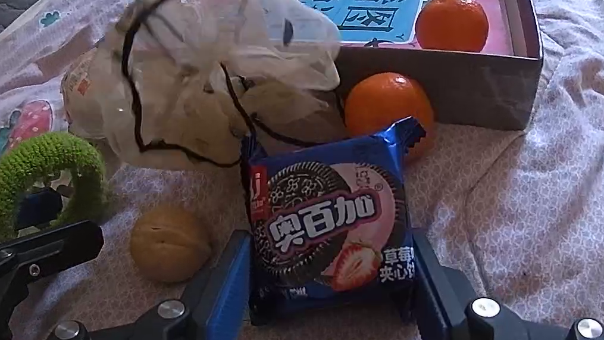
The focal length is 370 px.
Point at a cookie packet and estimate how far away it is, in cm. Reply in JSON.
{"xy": [328, 215], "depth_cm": 10.9}
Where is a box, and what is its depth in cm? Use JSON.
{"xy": [487, 89], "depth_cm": 14.8}
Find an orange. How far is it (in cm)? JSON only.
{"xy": [453, 21], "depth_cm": 16.6}
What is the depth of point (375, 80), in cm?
14.7
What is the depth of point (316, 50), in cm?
13.7
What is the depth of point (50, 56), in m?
0.321
